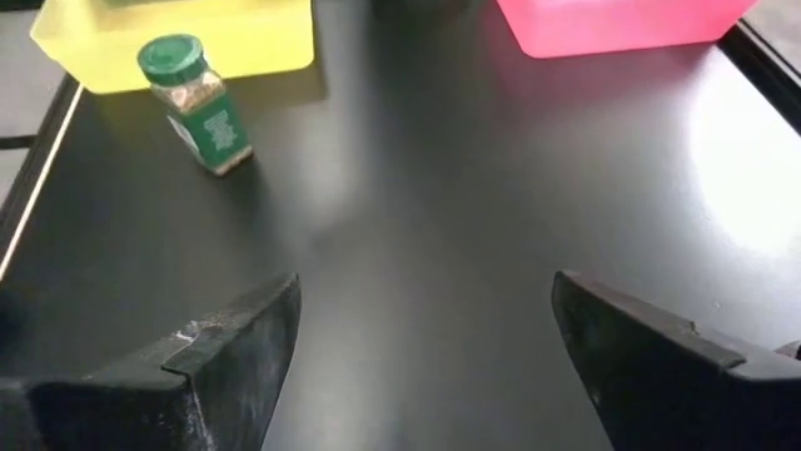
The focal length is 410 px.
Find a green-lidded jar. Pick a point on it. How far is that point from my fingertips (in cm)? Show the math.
Where the fingertips would meet: at (437, 293), depth ≈ 10.9 cm
Green-lidded jar: at (188, 85), depth ≈ 29.1 cm
Ahead = object depth − fingertip depth = 29.1 − 10.9 = 18.2 cm
Right of the fingertips ≈ -16.1 cm
Down from the fingertips ≈ -11.8 cm
Straight-line distance = √(ahead² + right² + down²) = √(18.2² + (-16.1)² + (-11.8)²) = 27.0 cm
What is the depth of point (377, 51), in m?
0.455
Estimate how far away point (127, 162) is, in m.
0.369
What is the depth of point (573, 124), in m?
0.391
